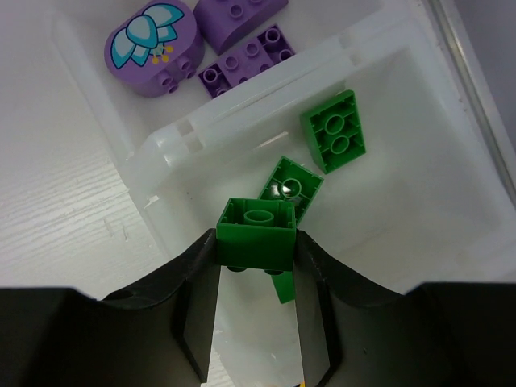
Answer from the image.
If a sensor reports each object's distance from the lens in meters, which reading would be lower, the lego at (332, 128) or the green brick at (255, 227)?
the green brick
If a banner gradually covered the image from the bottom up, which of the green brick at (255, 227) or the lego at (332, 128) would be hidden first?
the green brick
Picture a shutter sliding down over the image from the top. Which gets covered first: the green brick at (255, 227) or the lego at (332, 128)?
the lego
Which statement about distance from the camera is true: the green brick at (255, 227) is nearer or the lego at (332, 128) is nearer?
the green brick is nearer
